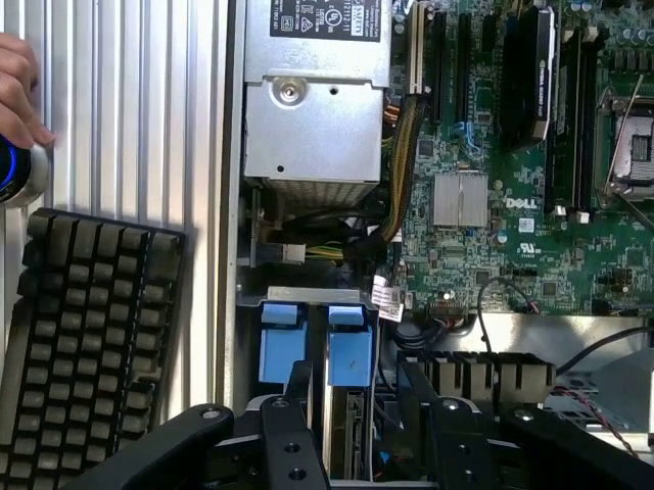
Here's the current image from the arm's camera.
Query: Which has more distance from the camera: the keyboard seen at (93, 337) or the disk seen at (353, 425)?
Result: keyboard
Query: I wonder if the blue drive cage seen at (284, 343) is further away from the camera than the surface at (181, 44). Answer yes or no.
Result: no
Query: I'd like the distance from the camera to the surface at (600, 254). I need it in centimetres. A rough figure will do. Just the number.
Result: 34
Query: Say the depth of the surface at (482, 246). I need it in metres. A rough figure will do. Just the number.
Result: 0.34
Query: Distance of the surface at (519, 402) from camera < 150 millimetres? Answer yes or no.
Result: no
